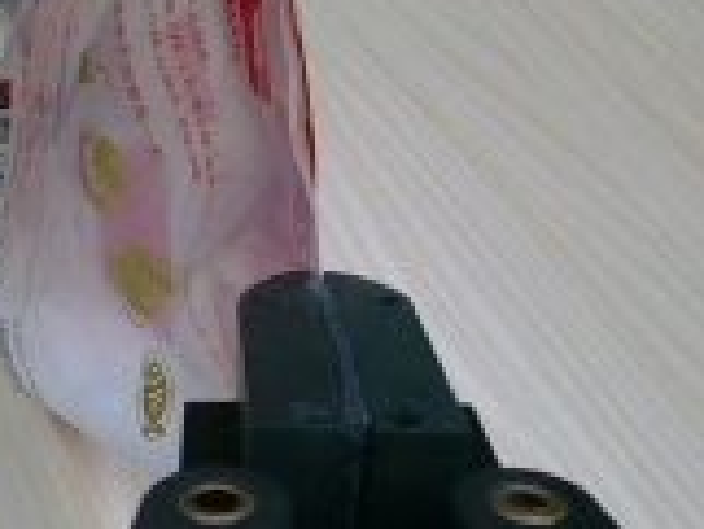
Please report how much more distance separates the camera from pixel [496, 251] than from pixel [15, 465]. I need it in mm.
Just about 91 mm.
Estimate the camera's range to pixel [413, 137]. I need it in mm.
385 mm or so.
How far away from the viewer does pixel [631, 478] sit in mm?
Looks like 315 mm.
